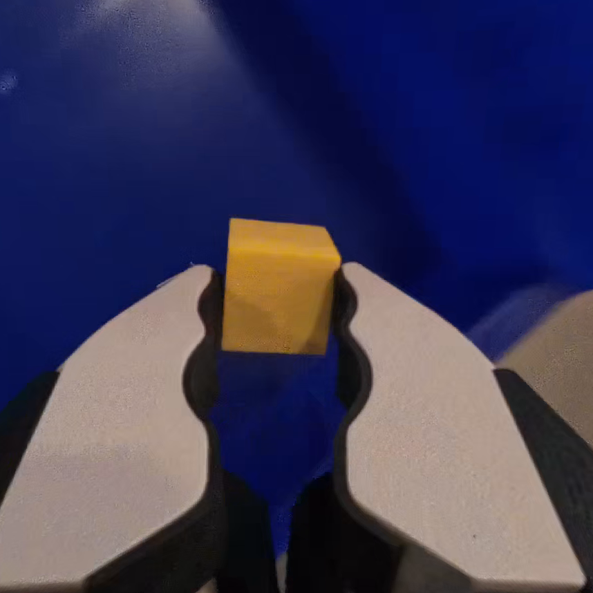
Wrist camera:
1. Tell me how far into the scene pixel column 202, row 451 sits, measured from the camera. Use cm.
8 centimeters
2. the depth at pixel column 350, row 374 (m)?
0.10 meters
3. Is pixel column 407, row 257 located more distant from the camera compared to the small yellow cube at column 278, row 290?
Yes
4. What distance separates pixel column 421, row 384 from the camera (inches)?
4 inches
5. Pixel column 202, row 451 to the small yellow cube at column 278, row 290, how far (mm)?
54 millimeters
